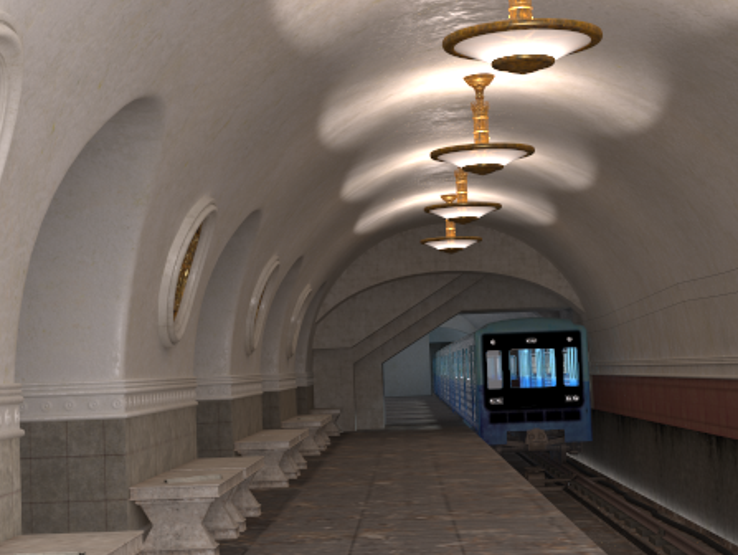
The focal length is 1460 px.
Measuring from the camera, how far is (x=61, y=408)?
983cm

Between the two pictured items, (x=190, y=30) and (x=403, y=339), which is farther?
(x=403, y=339)

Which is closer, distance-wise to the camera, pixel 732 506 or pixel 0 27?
pixel 0 27

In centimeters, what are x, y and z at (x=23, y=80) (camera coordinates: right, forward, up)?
(-147, 622, 84)

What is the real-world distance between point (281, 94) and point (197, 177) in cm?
106

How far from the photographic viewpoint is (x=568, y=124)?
1605 cm

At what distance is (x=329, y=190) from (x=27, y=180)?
11.0 m

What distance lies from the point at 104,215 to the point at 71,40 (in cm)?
316

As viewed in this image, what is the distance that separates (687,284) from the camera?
1812 centimetres

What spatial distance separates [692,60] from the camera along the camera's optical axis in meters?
11.6

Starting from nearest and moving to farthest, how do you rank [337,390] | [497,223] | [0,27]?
[0,27] → [497,223] → [337,390]

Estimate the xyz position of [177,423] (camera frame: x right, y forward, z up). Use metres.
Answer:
(-1.58, 12.05, -1.20)

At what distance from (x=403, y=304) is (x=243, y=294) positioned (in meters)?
13.3

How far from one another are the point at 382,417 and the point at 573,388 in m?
4.55

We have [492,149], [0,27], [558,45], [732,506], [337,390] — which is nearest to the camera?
[0,27]

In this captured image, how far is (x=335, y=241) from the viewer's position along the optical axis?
23003 millimetres

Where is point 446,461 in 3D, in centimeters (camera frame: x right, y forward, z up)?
(101, 1912, -240)

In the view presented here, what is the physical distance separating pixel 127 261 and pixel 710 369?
387 inches

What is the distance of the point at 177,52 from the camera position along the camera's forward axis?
27.0ft

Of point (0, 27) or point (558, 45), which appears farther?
point (558, 45)

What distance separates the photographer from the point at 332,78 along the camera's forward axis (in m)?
12.0

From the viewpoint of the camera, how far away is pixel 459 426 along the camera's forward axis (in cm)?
2996

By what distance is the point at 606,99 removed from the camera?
14219mm
